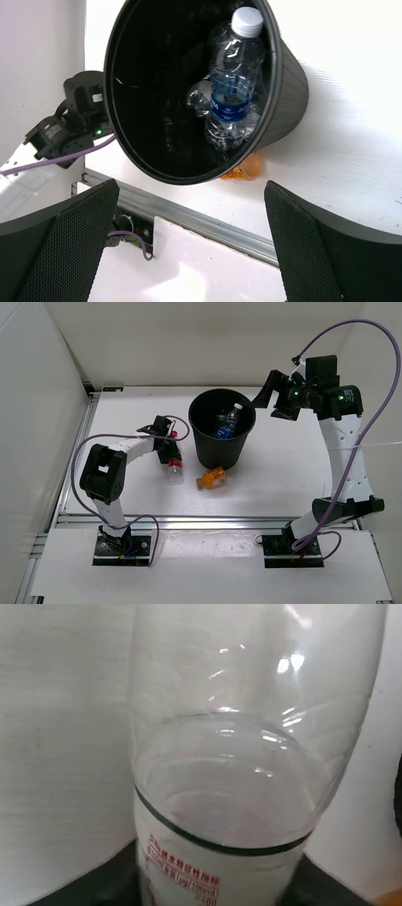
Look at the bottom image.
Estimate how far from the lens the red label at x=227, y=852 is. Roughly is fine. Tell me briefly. The distance between the lens and the red label at x=227, y=852 is 8 cm.
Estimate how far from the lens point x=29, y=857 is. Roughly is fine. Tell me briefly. The distance between the lens and point x=29, y=857 is 15 cm.
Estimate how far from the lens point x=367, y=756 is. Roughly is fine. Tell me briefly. The distance between the lens and point x=367, y=756 is 17 cm.
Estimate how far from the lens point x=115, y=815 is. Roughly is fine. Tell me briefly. The distance between the lens and point x=115, y=815 is 15 cm.
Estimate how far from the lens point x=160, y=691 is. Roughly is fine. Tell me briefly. The distance between the lens and point x=160, y=691 is 13 cm.
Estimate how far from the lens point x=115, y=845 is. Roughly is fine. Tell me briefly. The distance between the lens and point x=115, y=845 is 16 cm.
